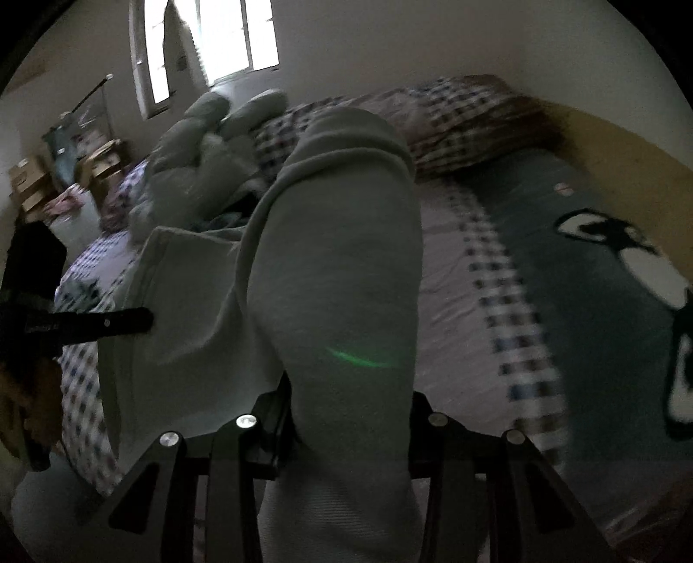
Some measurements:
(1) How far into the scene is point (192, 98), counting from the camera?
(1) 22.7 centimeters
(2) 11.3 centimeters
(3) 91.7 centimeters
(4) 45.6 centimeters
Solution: (3)
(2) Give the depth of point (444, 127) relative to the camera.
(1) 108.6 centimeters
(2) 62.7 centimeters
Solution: (2)
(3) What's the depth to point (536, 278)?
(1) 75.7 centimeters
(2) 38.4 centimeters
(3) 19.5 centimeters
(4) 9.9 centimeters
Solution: (2)
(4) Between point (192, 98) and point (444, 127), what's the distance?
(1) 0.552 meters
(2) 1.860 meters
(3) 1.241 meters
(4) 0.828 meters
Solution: (3)
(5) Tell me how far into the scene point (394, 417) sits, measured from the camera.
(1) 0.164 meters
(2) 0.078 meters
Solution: (2)
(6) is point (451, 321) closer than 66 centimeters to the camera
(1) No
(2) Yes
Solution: (2)
